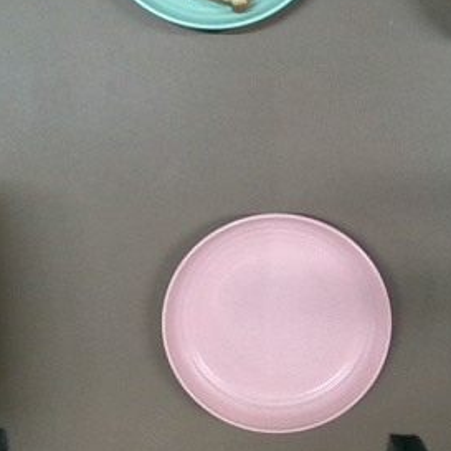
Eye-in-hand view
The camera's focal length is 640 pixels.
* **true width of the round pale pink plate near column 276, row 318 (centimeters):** 20.0
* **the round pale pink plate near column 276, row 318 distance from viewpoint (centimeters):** 57.4
